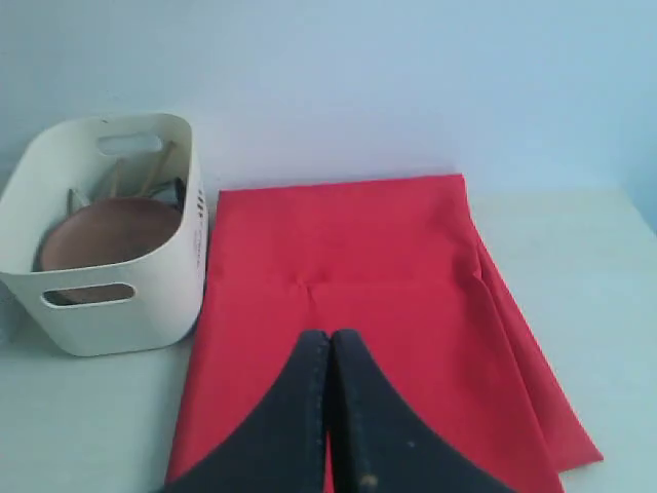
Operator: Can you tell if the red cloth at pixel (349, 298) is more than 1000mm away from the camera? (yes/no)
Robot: No.
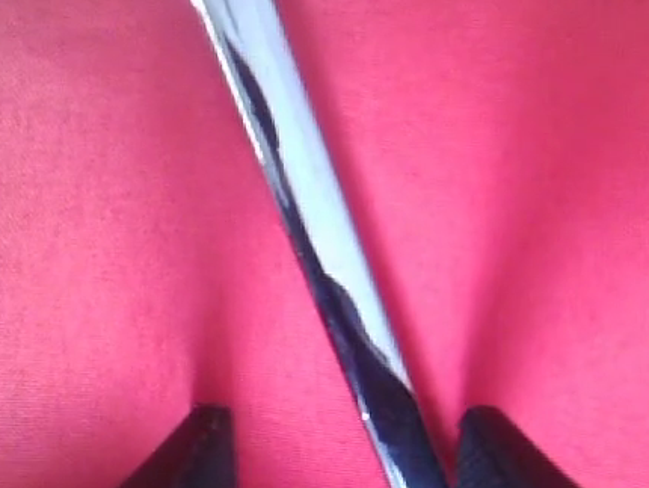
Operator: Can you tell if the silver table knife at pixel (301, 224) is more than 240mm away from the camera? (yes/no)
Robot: No.
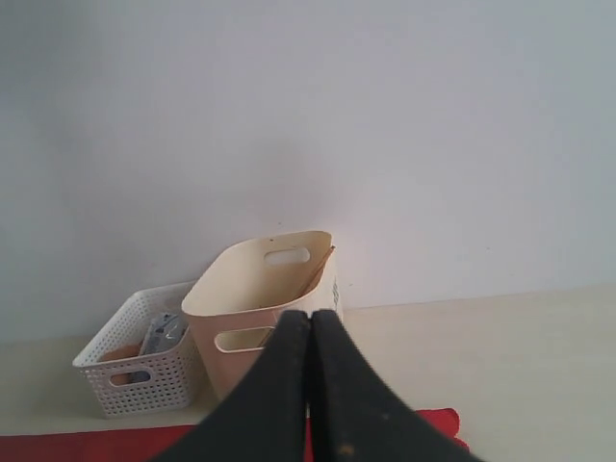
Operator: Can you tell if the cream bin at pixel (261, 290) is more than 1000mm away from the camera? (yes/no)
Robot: No.
